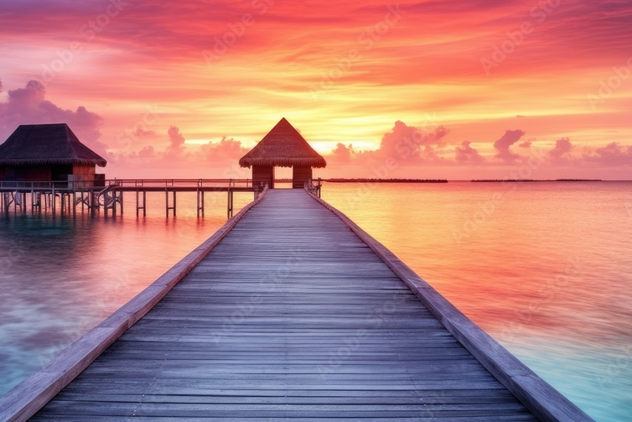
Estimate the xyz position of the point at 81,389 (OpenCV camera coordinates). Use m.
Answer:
(-1.43, 1.09, 3.39)

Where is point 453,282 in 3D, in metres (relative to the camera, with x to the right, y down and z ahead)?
(4.12, 2.14, 17.00)

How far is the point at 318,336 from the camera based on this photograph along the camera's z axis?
4605mm

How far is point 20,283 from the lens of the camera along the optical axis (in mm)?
15052

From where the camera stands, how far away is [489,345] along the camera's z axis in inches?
163

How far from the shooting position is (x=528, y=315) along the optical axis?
13.0 m

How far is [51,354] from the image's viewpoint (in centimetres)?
946

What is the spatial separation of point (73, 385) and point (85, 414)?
43 cm

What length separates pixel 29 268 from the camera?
56.1ft

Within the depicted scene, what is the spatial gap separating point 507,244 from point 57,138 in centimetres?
2817

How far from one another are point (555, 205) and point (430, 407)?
6309cm

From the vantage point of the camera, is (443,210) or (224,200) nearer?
(443,210)

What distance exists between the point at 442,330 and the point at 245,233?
21.7ft

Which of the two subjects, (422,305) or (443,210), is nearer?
(422,305)

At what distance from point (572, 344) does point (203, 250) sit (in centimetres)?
737

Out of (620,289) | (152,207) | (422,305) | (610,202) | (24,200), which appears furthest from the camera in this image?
(610,202)

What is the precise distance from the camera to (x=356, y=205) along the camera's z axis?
196 feet

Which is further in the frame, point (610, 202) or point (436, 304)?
point (610, 202)

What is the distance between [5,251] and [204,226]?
12072 millimetres

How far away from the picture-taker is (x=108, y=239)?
2473 cm

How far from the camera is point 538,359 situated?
993 centimetres

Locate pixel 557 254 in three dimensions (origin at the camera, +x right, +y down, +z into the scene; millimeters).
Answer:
(9997, 1791, 23407)

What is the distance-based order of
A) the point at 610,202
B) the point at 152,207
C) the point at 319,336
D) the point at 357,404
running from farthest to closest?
the point at 610,202, the point at 152,207, the point at 319,336, the point at 357,404
